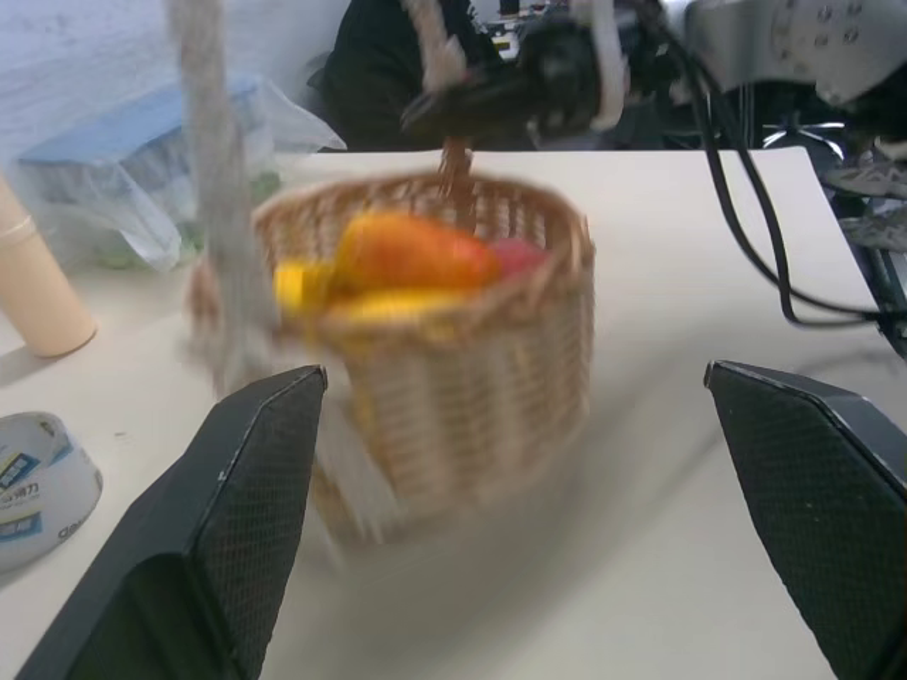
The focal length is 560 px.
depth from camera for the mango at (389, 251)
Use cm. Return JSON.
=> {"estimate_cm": 29.4}
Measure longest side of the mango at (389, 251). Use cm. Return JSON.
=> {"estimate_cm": 8.6}
